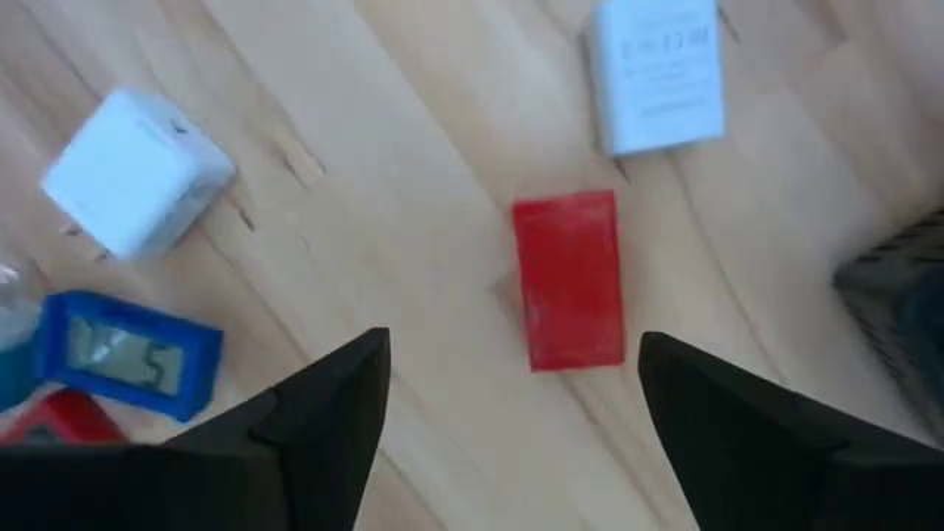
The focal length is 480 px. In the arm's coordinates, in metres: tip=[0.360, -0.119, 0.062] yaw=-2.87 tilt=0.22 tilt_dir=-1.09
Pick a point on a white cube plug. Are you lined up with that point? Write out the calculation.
White cube plug: at (136, 174)
Where the gripper would land: (510, 289)
Error right in the image ≈ -0.122 m
Error up in the image ≈ 0.042 m
Image right, in the arm's axes = (cos(yaw), sin(yaw)) = (cos(-2.87), sin(-2.87)) = (-0.963, -0.268)
Image up, in the arm's axes = (-sin(yaw), cos(yaw)) = (0.268, -0.963)
Move = error right · image right + error up · image up = -0.122 · (-0.963, -0.268) + 0.042 · (0.268, -0.963) = (0.129, -0.008) m
Target = tip + move = (0.360, -0.119) + (0.129, -0.008) = (0.489, -0.127) m
Length of the move = √(0.129² + (-0.008)²) = 0.129 m
Lined up (within 0.02 m)? 0.129 ≥ 0.02, so no
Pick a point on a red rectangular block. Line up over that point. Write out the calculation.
Red rectangular block: at (570, 278)
Where the gripper would land: (510, 289)
Error right in the image ≈ 0.020 m
Error up in the image ≈ 0.008 m
Image right, in the arm's axes = (cos(yaw), sin(yaw)) = (cos(-2.87), sin(-2.87)) = (-0.963, -0.268)
Image up, in the arm's axes = (-sin(yaw), cos(yaw)) = (0.268, -0.963)
Move = error right · image right + error up · image up = 0.020 · (-0.963, -0.268) + 0.008 · (0.268, -0.963) = (-0.017, -0.013) m
Target = tip + move = (0.360, -0.119) + (-0.017, -0.013) = (0.343, -0.132) m
Length of the move = √((-0.017)² + (-0.013)²) = 0.021 m
Already lined up (within 0.02 m)? 0.021 ≥ 0.02, so no
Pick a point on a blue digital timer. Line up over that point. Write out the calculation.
Blue digital timer: at (126, 351)
Where the gripper would land: (510, 289)
Error right in the image ≈ -0.144 m
Error up in the image ≈ -0.023 m
Image right, in the arm's axes = (cos(yaw), sin(yaw)) = (cos(-2.87), sin(-2.87)) = (-0.963, -0.268)
Image up, in the arm's axes = (-sin(yaw), cos(yaw)) = (0.268, -0.963)
Move = error right · image right + error up · image up = -0.144 · (-0.963, -0.268) + (-0.023) · (0.268, -0.963) = (0.133, 0.061) m
Target = tip + move = (0.360, -0.119) + (0.133, 0.061) = (0.493, -0.058) m
Length of the move = √(0.133² + 0.061²) = 0.146 m
Already lined up (within 0.02 m)? 0.146 ≥ 0.02, so no
